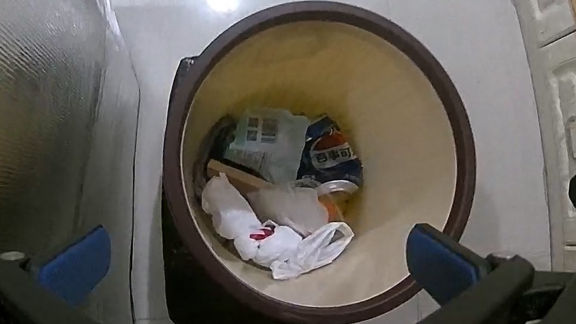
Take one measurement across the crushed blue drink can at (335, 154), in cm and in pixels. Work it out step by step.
Real size ≈ 6.7 cm
Edges: (304, 147), (358, 159)
Size in pixels = sqrt((358 - 304)^2 + (159 - 147)^2) = 55 px
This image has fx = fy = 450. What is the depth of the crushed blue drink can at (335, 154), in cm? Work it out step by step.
Distance from the camera = focal length * real size / size in pixels = 450 * 6.7 / 55 = 54.8 cm
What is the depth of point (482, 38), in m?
0.981
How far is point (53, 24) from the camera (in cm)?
30.3
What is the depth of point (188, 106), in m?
0.310
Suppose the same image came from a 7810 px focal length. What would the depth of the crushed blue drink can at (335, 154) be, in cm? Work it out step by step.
Distance from the camera = focal length * real size / size in pixels = 7810 * 6.7 / 55 = 951.4 cm
